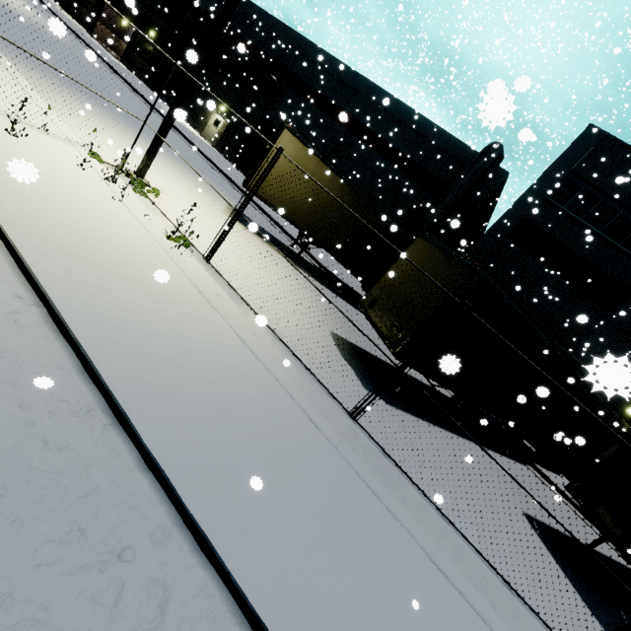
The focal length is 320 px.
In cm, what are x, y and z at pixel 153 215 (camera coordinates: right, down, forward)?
(-392, -242, 763)

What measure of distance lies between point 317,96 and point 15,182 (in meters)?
25.3

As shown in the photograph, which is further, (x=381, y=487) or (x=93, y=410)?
(x=381, y=487)

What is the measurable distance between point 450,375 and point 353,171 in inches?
764

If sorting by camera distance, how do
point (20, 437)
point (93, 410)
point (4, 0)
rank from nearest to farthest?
point (20, 437), point (93, 410), point (4, 0)

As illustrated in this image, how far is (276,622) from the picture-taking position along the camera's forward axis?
252 centimetres

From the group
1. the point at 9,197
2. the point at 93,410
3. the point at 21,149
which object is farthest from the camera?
the point at 21,149

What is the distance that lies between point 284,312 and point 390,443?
4096 mm

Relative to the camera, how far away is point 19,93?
7.61 m

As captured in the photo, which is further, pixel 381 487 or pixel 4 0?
pixel 4 0

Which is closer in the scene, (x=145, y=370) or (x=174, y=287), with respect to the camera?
(x=145, y=370)

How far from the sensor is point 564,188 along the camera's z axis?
18391 millimetres

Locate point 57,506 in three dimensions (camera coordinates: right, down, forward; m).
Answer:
(-1.89, 1.40, 2.31)

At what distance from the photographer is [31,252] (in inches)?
152

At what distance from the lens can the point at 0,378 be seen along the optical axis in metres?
2.73

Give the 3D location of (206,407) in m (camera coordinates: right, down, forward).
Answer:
(-1.31, 1.11, 3.79)

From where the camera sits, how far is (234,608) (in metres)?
2.54

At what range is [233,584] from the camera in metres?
2.58

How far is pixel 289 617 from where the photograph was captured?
8.58ft

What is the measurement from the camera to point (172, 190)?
10586 millimetres

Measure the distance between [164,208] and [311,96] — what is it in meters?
22.0

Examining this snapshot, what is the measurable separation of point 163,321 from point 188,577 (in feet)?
10.0

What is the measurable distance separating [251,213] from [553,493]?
61.8 ft
